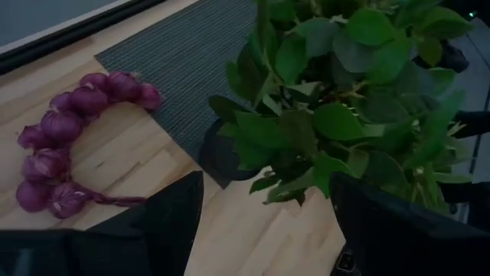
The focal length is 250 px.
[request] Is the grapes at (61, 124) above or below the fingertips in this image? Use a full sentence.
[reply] The grapes at (61, 124) appears above the fingertips in the image.
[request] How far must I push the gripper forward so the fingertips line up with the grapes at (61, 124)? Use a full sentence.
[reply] Along the tool axis, the grapes at (61, 124) sit beyond the tool tip by 230 millimeters.
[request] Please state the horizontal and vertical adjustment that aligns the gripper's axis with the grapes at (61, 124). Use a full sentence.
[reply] The in-plane displacement from the gripper axis to the grapes at (61, 124) amounts to 268 millimeters to the left and 40 millimeters down.
